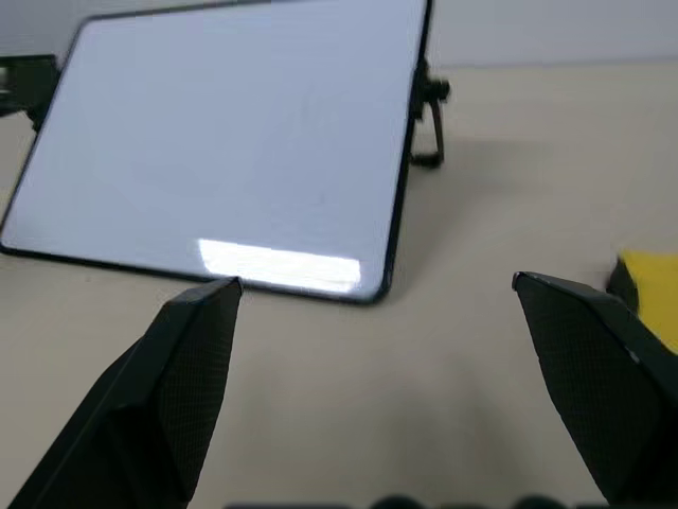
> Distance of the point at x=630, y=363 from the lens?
2.5 inches
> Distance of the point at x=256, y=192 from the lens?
9.6 inches
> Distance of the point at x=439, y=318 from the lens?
8.2 inches
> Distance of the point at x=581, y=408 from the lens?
3.0 inches
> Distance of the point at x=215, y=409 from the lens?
3.3 inches
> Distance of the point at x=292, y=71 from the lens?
10.3 inches
